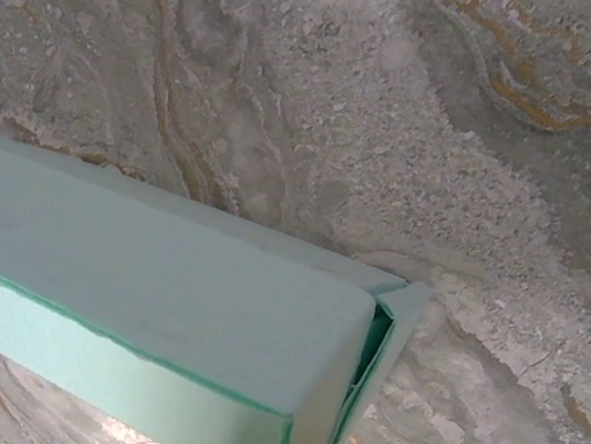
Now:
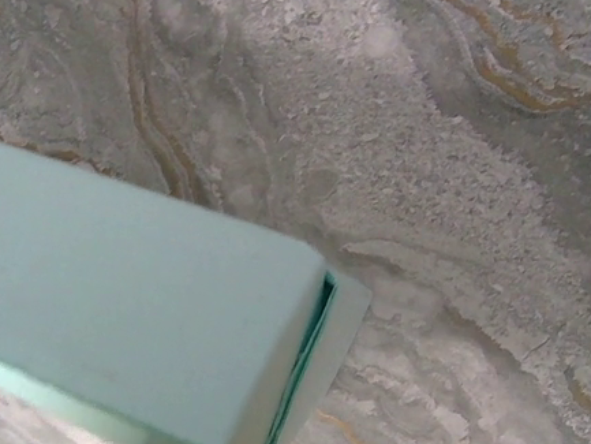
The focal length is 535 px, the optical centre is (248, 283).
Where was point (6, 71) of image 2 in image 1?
[41, 76]
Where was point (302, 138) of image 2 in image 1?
[316, 149]
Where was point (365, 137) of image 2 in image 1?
[377, 149]
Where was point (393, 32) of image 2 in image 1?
[409, 44]
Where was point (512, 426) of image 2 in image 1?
[506, 438]
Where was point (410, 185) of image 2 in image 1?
[418, 198]
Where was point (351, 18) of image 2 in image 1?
[368, 29]
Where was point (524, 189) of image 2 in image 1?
[532, 207]
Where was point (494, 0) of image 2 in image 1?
[513, 13]
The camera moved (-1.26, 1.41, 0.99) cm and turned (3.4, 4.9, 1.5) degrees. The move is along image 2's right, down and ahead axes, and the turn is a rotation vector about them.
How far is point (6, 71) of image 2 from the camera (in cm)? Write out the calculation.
Same point in image 1: (41, 76)
Lens distortion: small
Corrected for the turn = (41, 76) rotated by (-3.4, -4.9, -1.5) degrees = (-14, 111)
Disparity in y = 111 − 71 = 40 px
Pixels from centre = 111 − 283 = -172 px
Depth = (focal length × move down − pixels from centre × move ahead) ÷ disparity = (535 × 1.41 − (-172) × 0.99) ÷ 40 = (754.35 − (-170.28)) ÷ 40 = 924.63 ÷ 40 = 23.1 cm
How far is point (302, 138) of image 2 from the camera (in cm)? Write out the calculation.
Same point in image 1: (316, 149)
Lens distortion: small
Corrected for the turn = (316, 149) rotated by (-3.4, -4.9, -1.5) degrees = (266, 182)
Disparity in y = 182 − 138 = 44 px
Pixels from centre = 182 − 283 = -101 px
Depth = (focal length × move down − pixels from centre × move ahead) ÷ disparity = (535 × 1.41 − (-101) × 0.99) ÷ 44 = (754.35 − (-99.99)) ÷ 44 = 854.34 ÷ 44 = 19.4 cm
